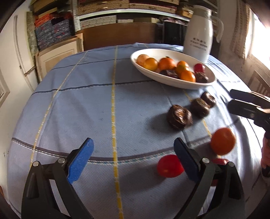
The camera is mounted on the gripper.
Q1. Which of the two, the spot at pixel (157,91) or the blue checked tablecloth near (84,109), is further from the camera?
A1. spot at pixel (157,91)

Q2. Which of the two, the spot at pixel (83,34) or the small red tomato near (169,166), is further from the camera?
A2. spot at pixel (83,34)

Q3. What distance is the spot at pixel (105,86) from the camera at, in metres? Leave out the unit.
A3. 0.225

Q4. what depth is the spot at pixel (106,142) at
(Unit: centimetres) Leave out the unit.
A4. 13.8

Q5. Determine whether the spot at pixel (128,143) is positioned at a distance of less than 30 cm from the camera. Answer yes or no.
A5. yes

